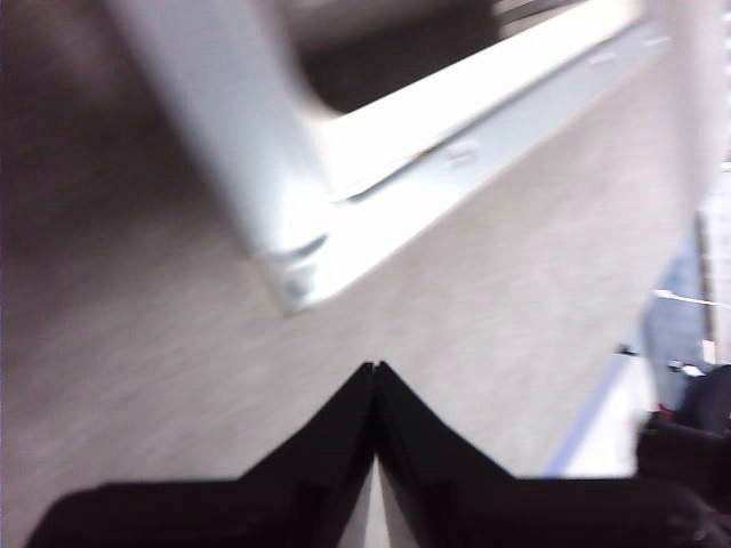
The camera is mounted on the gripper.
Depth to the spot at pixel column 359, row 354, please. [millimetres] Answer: 210 millimetres
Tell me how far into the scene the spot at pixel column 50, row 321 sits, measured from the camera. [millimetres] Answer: 132 millimetres
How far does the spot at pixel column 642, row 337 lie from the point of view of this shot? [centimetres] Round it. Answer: 46 centimetres
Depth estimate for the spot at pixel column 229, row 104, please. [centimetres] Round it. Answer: 12 centimetres
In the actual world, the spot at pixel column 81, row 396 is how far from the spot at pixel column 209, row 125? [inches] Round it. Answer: 3 inches
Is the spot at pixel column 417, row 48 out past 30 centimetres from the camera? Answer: no
